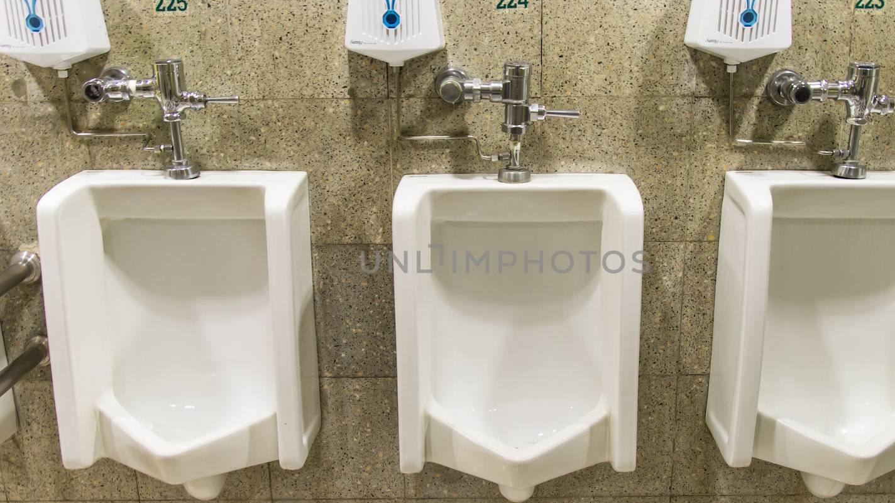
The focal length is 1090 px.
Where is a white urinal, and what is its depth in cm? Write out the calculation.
Position in the image: (180, 322)
Edge pixels: (150, 171), (216, 494)
Apparent size = sqrt((216 - 150)^2 + (494 - 171)^2) = 330 px
True size: about 46.9 cm
Depth = focal length * true size / apparent size = 1090 * 46.9 / 330 = 154.9 cm
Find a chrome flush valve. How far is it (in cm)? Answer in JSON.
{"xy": [854, 106], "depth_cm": 150.6}
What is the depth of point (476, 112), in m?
1.56
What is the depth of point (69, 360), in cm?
147.8
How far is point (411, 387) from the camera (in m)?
1.45
